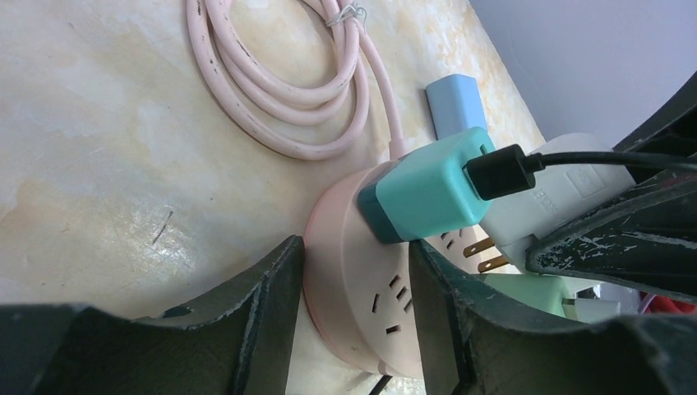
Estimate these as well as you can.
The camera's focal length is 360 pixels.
Q1. Estimate, in the real 3D scene, the distance from point <625, 123> to point <680, 112>. Measure in millimetres.
A1. Roughly 456 mm.

Q2. Find the real distance, not the image one, between point <678, 266> and point <344, 253>. Measure in millimetres.
A2. Roughly 123 mm.

Q3. For the log: distance between point <10, 138> and point <485, 209> in millimetres?
A3. Straight line: 146 mm.

Q4. What distance is point <344, 253> from the camera at in millimetres?
A4. Close to 137 mm.

